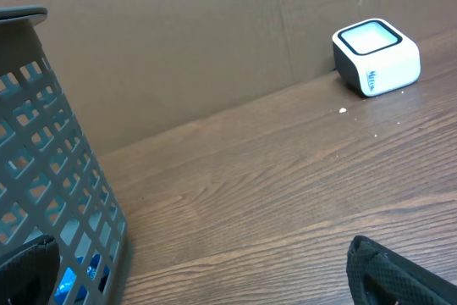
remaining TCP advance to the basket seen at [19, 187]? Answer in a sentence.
Projected onto the approach axis, the distance from the fingertips to the basket seen at [19, 187] comes to 8 centimeters.

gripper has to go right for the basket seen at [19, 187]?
no

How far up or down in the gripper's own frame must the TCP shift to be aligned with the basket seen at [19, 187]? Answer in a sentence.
In the tool frame, the vertical correction needed to align with the basket seen at [19, 187] is 3 centimeters down.

